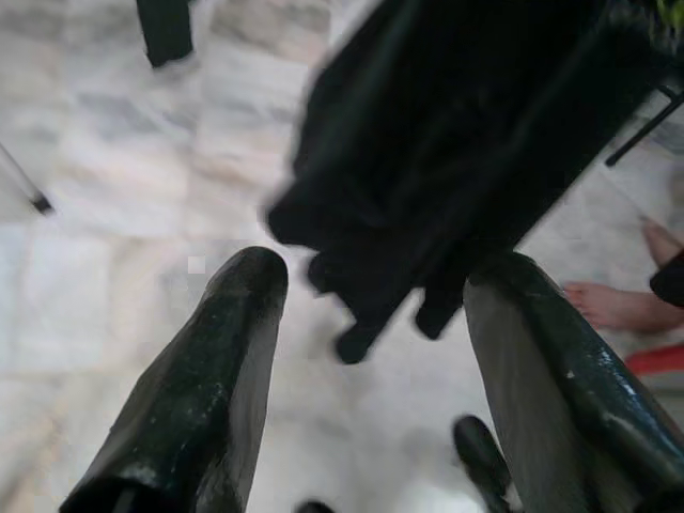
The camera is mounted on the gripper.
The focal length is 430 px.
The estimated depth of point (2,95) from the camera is 88.1 centimetres.
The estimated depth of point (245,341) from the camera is 6.5 centimetres.
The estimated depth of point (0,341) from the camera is 69.8 centimetres.
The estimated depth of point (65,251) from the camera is 78.0 centimetres.
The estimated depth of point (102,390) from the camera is 67.7 centimetres.
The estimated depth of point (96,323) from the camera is 73.0 centimetres.
